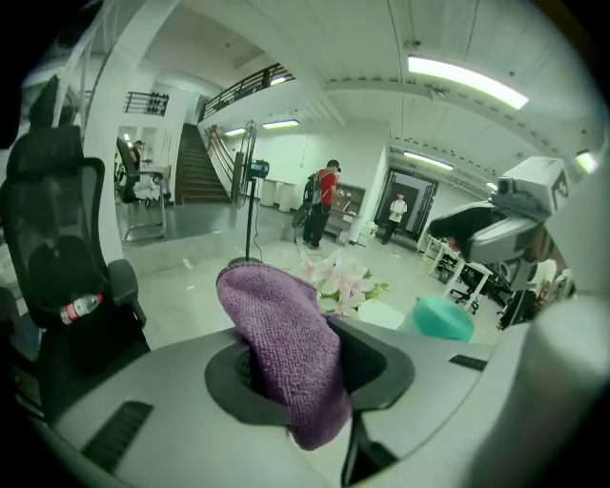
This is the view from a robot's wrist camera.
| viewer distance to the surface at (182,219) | 6 feet. |
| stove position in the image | No stove in this image. |
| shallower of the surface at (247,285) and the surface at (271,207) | The surface at (247,285). |
